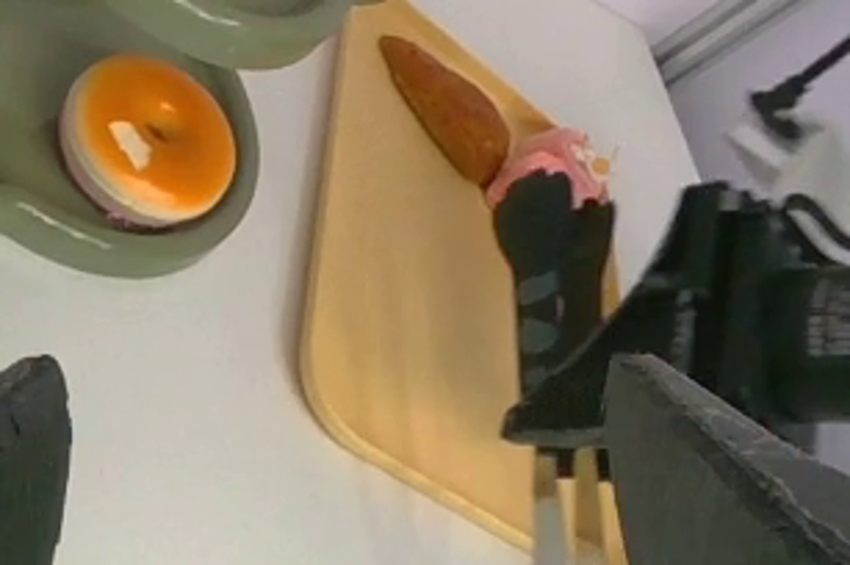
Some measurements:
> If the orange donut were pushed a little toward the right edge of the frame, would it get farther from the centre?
no
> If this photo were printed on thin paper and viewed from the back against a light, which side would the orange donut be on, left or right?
right
